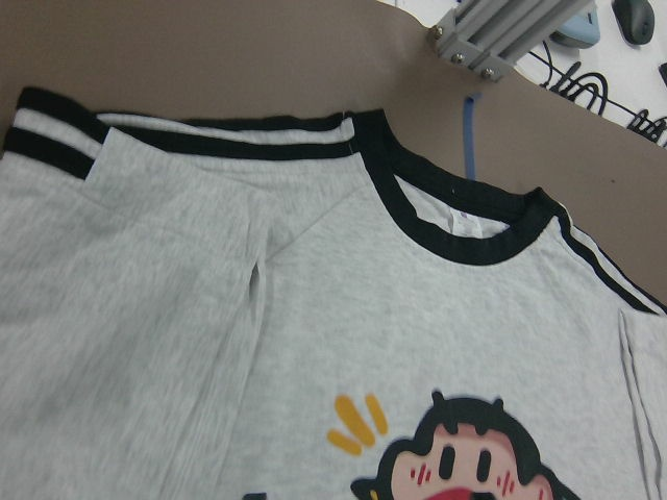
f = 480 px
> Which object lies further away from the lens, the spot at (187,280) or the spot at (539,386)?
The spot at (539,386).
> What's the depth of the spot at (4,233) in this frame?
8.2 inches.
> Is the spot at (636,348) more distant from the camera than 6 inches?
Yep.
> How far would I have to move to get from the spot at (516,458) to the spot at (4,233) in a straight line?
11.9 inches.
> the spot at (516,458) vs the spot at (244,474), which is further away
The spot at (516,458).
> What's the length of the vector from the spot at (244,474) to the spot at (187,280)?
3.7 inches.
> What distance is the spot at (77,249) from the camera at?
8.7 inches.
